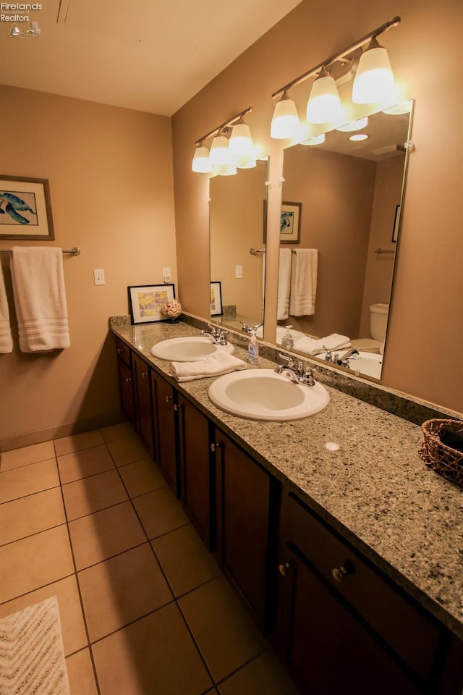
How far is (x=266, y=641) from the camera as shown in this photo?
1261 mm

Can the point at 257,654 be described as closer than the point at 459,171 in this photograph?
No

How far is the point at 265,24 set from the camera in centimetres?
147

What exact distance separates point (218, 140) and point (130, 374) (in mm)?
1501

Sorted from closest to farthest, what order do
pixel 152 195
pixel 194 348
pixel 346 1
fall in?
pixel 346 1, pixel 194 348, pixel 152 195

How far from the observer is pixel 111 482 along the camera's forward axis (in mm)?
2098

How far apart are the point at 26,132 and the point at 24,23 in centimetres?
70

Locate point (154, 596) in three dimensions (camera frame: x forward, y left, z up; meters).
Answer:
(1.41, 0.32, -1.03)

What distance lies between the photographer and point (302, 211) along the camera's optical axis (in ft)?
4.99

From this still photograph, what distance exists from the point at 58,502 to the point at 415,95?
240cm

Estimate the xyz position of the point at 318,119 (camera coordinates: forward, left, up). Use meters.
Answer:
(1.22, -0.31, 0.81)

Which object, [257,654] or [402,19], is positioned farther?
[257,654]

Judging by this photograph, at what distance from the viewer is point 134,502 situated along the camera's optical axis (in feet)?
6.33

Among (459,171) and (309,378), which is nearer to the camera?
(459,171)

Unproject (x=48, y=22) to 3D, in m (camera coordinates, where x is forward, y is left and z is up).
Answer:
(1.45, 0.78, 1.38)

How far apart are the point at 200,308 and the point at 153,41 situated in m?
1.43

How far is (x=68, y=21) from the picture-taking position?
1.45 m

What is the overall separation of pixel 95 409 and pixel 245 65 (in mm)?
2398

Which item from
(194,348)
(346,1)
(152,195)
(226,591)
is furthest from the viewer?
(152,195)

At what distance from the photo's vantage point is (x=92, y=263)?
2.41 metres

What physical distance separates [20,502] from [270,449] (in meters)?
1.72

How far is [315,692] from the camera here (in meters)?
0.90

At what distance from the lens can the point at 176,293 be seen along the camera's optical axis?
2789mm
